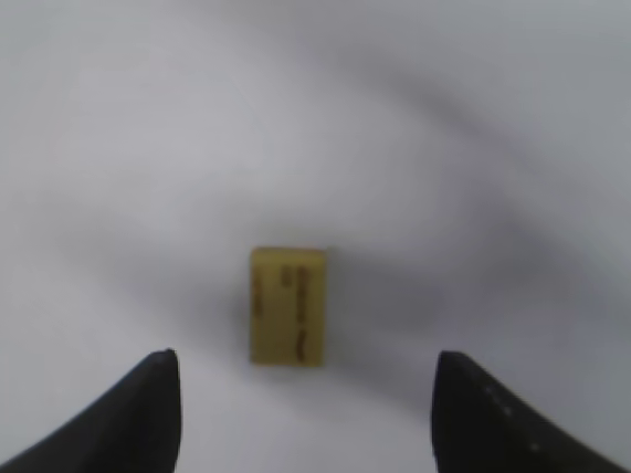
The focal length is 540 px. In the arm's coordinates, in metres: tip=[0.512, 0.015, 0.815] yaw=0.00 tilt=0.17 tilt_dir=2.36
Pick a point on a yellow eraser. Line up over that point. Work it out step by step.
Yellow eraser: at (288, 304)
Spot straight below the gripper: (315, 334)
Error right in the picture ≈ -0.007 m
Error up in the picture ≈ 0.009 m
Picture right, in the arm's axes = (cos(yaw), sin(yaw)) = (cos(0.00), sin(0.00)) = (1.000, 0.000)
Picture up, in the arm's axes = (-sin(yaw), cos(yaw)) = (0.000, 1.000)
Move = error right × picture right + error up × picture up = -0.007 × (1.000, 0.000) + 0.009 × (0.000, 1.000) = (-0.007, 0.009) m
Goal = tip + move = (0.512, 0.015) + (-0.007, 0.009) = (0.505, 0.024) m
Distance to move = √((-0.007)² + 0.009²) = 0.011 m
Lined up before the move (within 0.02 m)? 0.011 < 0.02, so yes
